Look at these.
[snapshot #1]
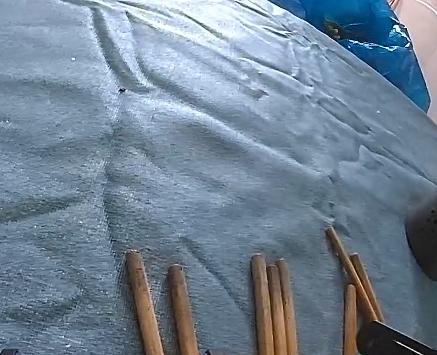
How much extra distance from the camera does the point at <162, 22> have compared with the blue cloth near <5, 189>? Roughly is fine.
approximately 167 mm
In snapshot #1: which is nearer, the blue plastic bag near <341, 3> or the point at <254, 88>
the point at <254, 88>
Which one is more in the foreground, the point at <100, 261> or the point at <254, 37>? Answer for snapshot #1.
the point at <100, 261>
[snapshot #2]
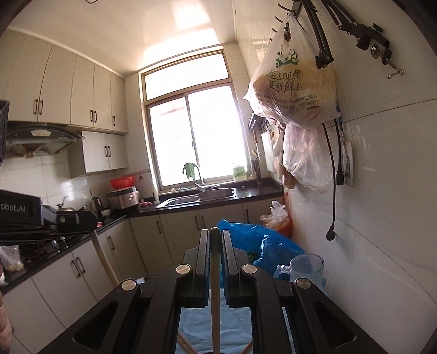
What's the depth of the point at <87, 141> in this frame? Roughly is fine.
approximately 1347 mm
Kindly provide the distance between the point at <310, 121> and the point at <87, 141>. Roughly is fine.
approximately 1819 mm
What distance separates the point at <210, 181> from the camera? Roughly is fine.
approximately 2053 mm
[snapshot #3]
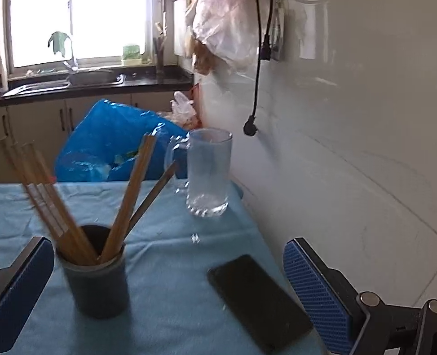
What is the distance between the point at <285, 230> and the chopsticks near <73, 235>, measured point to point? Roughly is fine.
approximately 475 mm
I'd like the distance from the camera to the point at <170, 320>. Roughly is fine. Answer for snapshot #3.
approximately 312 mm
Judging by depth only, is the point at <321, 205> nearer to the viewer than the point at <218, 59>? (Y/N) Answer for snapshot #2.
Y
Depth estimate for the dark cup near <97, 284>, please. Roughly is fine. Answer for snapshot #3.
approximately 261 mm
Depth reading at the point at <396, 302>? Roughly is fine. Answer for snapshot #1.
approximately 269 mm
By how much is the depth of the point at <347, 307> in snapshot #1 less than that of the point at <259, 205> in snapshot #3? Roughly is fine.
523 mm
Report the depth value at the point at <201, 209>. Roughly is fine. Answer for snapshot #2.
approximately 1425 mm
